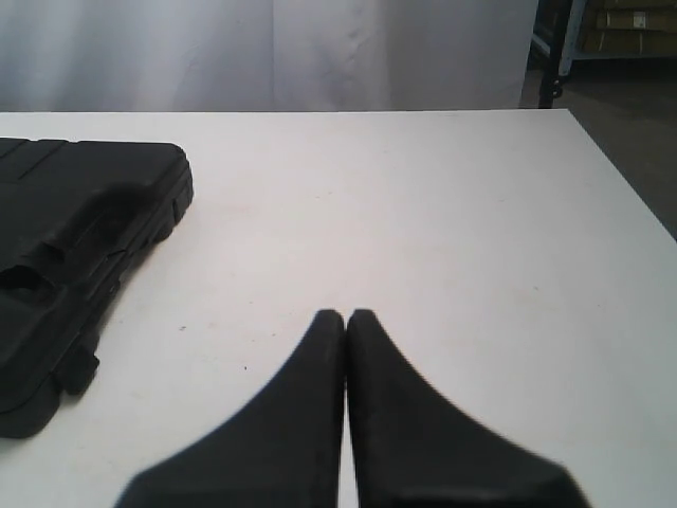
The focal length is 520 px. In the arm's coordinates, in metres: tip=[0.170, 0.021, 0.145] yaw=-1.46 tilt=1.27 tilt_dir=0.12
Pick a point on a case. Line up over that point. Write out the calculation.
Case: pixel (75, 243)
Going straight down, the gripper lands: below the image
Error right in the image ≈ -0.188 m
Error up in the image ≈ 0.219 m
Image right, in the arm's axes = (cos(yaw), sin(yaw)) = (cos(-1.46), sin(-1.46)) = (0.111, -0.994)
Image up, in the arm's axes = (-sin(yaw), cos(yaw)) = (0.994, 0.111)
Move = error right * image right + error up * image up = -0.188 * (0.111, -0.994) + 0.219 * (0.994, 0.111) = (0.197, 0.211) m
Target = tip + move = (0.170, 0.021) + (0.197, 0.211) = (0.367, 0.232) m
Length of the move = sqrt(0.197^2 + 0.211^2) = 0.289 m
Lined up to begin with (within 0.02 m)? 0.289 >= 0.02, so no
